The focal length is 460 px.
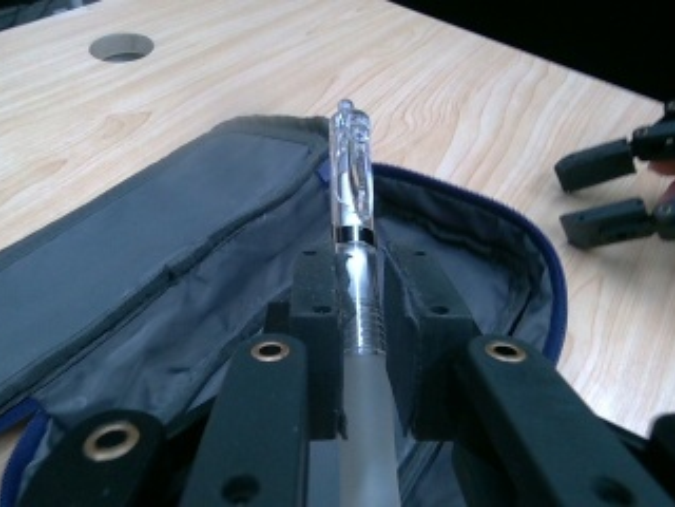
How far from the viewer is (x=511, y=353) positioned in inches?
2.85

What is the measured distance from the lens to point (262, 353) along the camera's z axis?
71 millimetres

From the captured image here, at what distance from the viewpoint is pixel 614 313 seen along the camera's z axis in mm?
240

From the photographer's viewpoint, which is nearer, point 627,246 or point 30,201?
point 30,201

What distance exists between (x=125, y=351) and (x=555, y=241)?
0.764ft

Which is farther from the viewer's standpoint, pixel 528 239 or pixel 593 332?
pixel 593 332

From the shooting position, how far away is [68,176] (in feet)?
0.850

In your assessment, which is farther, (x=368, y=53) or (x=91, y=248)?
(x=368, y=53)

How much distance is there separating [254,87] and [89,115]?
11.7 cm

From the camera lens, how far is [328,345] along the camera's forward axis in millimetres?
79

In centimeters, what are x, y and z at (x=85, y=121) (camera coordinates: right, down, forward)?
(-16.8, -8.8, 29.3)

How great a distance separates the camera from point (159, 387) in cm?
17.6

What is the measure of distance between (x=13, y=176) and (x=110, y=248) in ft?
0.373

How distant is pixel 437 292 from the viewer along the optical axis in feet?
0.276

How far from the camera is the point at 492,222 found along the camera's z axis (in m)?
0.215

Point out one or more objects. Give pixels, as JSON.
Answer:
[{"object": "clear pen", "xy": [353, 222]}]

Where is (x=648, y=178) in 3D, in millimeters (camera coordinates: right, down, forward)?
(209, -50, 317)
